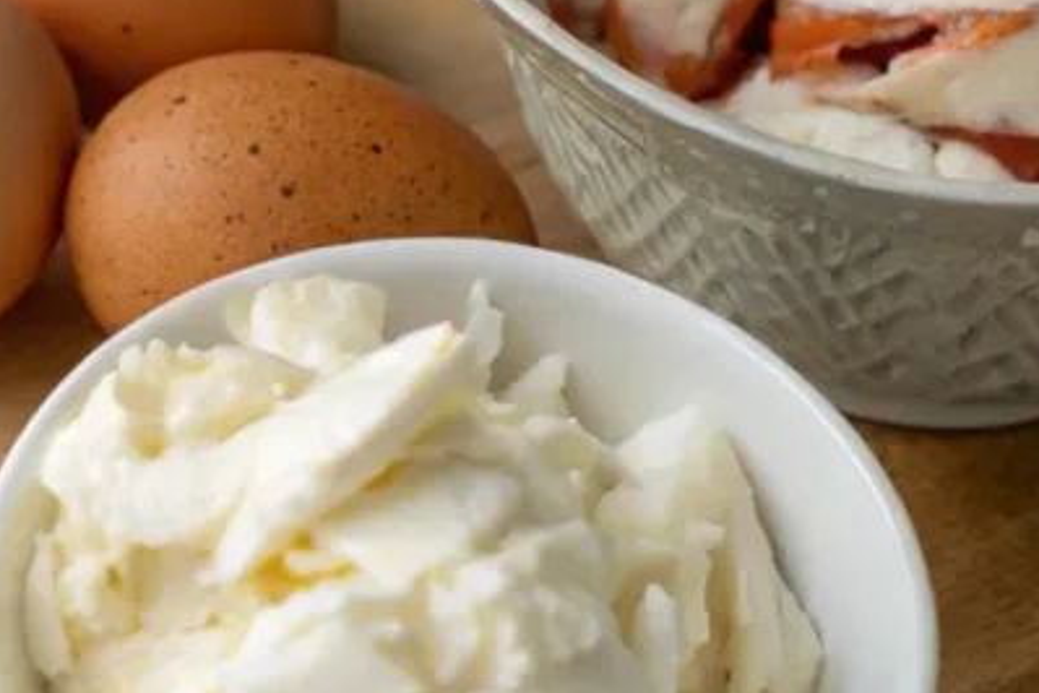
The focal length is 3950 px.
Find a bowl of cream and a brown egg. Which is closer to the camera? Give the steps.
Bowl of cream: pixel (451, 657), depth ≈ 42.0 cm
Brown egg: pixel (269, 175), depth ≈ 49.5 cm
Depths: 42.0 < 49.5
Closer to the camera: bowl of cream
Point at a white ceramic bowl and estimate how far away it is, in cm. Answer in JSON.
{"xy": [613, 394], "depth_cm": 47.1}
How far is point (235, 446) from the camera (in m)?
0.439
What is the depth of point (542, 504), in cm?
43.5
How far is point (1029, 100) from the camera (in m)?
0.473
